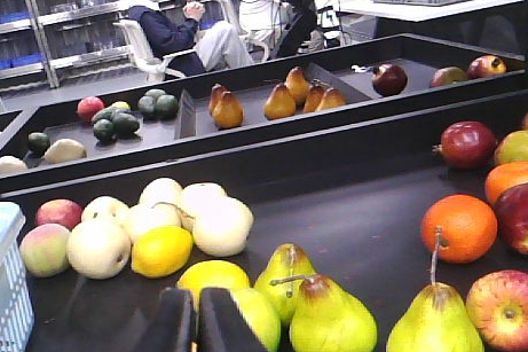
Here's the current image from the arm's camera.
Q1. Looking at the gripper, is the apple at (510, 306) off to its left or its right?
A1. Looks like right.

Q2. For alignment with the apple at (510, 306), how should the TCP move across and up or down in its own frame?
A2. Move 268 millimeters to the right and 190 millimeters down.

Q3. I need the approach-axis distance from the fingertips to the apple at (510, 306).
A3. 303 millimeters along the approach axis.

